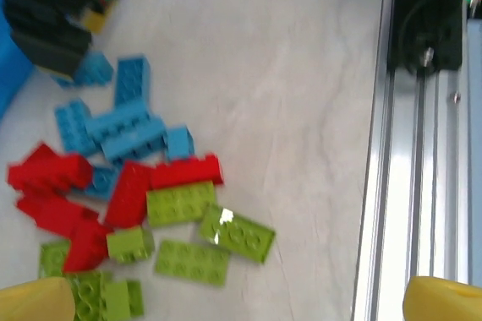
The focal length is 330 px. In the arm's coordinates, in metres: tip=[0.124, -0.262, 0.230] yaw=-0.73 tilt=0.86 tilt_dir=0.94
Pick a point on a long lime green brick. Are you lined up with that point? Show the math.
Long lime green brick: pixel (226, 229)
Going straight down, the gripper lands at: (265, 303)
Error right in the picture ≈ -0.031 m
Error up in the picture ≈ 0.061 m
Picture right, in the arm's axes = (cos(yaw), sin(yaw)) = (cos(-0.73), sin(-0.73)) = (0.745, -0.667)
Picture up, in the arm's axes = (-sin(yaw), cos(yaw)) = (0.667, 0.745)
Move = error right × picture right + error up × picture up = -0.031 × (0.745, -0.667) + 0.061 × (0.667, 0.745) = (0.018, 0.066) m
Goal = tip + move = (0.124, -0.262) + (0.018, 0.066) = (0.142, -0.196) m
Distance to move = √(0.018² + 0.066²) = 0.068 m
Lined up (within 0.02 m)? 0.068 ≥ 0.02, so no
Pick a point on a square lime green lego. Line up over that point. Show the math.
Square lime green lego: pixel (181, 204)
Going straight down, the gripper lands at: (265, 303)
Error right in the picture ≈ -0.072 m
Error up in the picture ≈ 0.086 m
Picture right, in the arm's axes = (cos(yaw), sin(yaw)) = (cos(-0.73), sin(-0.73)) = (0.745, -0.667)
Picture up, in the arm's axes = (-sin(yaw), cos(yaw)) = (0.667, 0.745)
Move = error right × picture right + error up × picture up = -0.072 × (0.745, -0.667) + 0.086 × (0.667, 0.745) = (0.004, 0.112) m
Goal = tip + move = (0.124, -0.262) + (0.004, 0.112) = (0.128, -0.150) m
Distance to move = √(0.004² + 0.112²) = 0.112 m
Lined up before moving (within 0.02 m)? 0.112 ≥ 0.02, so no
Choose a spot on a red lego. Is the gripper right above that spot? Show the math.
Red lego: pixel (192, 170)
Going straight down, the gripper lands at: (265, 303)
Error right in the picture ≈ -0.060 m
Error up in the picture ≈ 0.113 m
Picture right, in the arm's axes = (cos(yaw), sin(yaw)) = (cos(-0.73), sin(-0.73)) = (0.745, -0.667)
Picture up, in the arm's axes = (-sin(yaw), cos(yaw)) = (0.667, 0.745)
Move = error right × picture right + error up × picture up = -0.060 × (0.745, -0.667) + 0.113 × (0.667, 0.745) = (0.031, 0.124) m
Goal = tip + move = (0.124, -0.262) + (0.031, 0.124) = (0.155, -0.138) m
Distance to move = √(0.031² + 0.124²) = 0.128 m
Lined up (within 0.02 m)? 0.128 ≥ 0.02, so no
